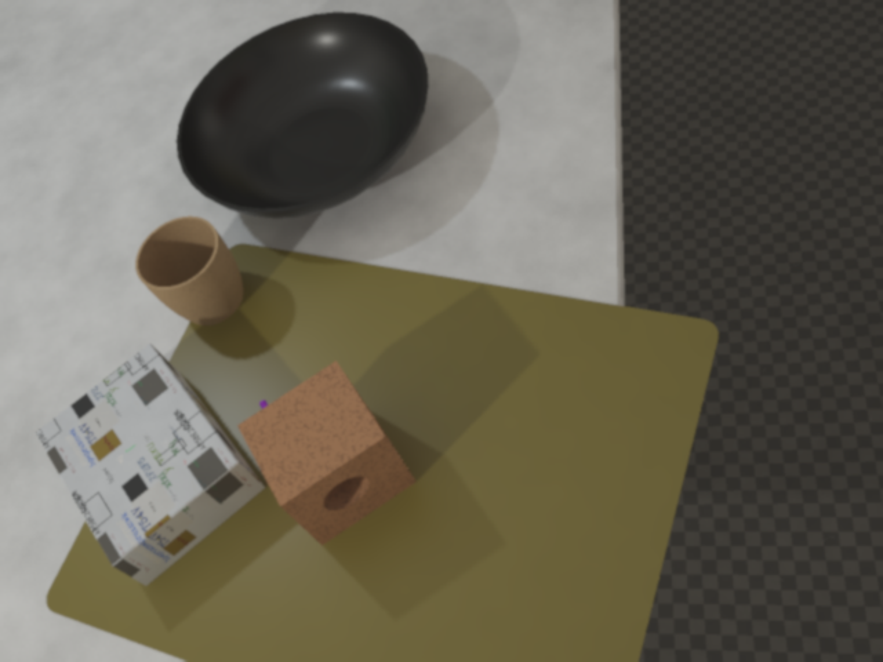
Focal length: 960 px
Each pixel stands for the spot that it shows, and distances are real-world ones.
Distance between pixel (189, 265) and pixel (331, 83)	175 mm
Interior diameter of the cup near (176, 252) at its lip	51 mm
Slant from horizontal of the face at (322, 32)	61 degrees
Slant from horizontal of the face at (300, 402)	0 degrees
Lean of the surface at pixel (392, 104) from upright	58 degrees
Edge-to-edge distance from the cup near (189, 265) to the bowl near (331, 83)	17 mm
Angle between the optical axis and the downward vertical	34 degrees
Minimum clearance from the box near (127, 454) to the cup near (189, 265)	28 mm
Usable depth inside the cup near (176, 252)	47 mm
